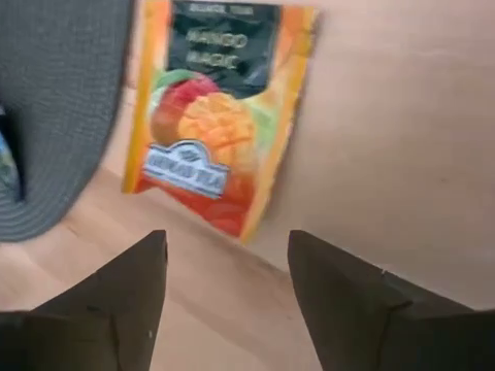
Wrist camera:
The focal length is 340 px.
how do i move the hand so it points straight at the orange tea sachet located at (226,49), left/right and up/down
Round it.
0 cm left, 6 cm up
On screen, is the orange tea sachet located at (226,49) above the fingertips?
yep
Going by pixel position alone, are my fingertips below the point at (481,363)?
nope
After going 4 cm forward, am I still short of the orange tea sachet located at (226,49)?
nope
